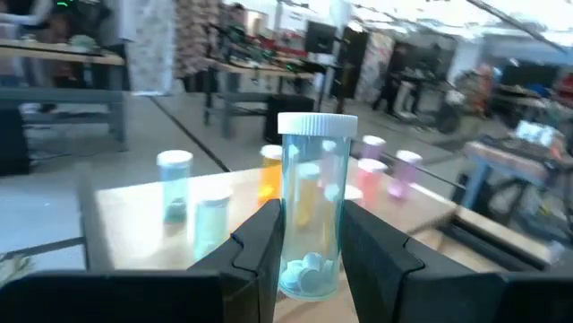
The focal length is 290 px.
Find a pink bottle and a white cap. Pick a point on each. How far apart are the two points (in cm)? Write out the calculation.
Pink bottle: pixel (408, 161), depth ≈ 36.8 cm
White cap: pixel (327, 125), depth ≈ 8.7 cm
Offset across the image ≈ 14.2 cm
Depth offset = 36.8 - 8.7 = 28.1 cm
Straight-line distance = √(offset across the image² + depth offset²) = √(14.2² + 28.1²) = 31.5 cm
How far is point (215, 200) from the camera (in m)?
0.20
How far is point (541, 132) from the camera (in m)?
1.68
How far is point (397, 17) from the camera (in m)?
5.27
